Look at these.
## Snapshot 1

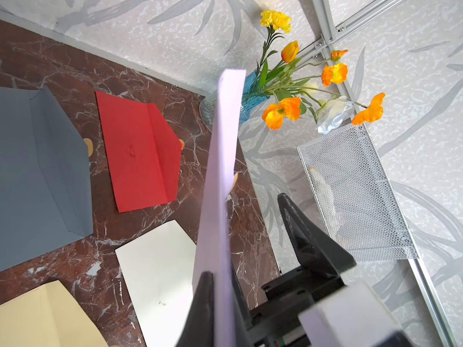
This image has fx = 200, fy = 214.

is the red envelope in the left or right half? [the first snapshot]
left
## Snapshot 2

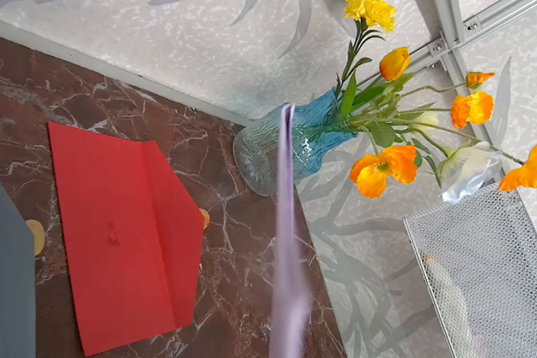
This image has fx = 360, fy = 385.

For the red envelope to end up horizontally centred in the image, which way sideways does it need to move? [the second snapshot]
right
